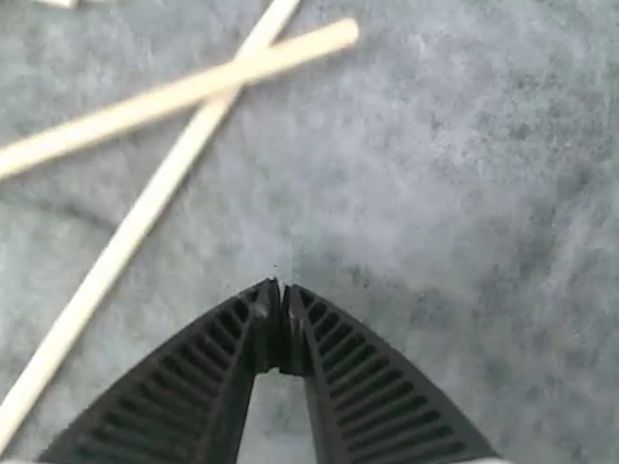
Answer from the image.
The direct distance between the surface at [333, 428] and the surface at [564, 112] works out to 4 inches.
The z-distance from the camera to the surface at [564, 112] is 6 inches.
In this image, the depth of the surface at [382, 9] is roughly 6 inches.
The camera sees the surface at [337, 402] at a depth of 4 inches.
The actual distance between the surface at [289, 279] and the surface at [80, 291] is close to 2 inches.
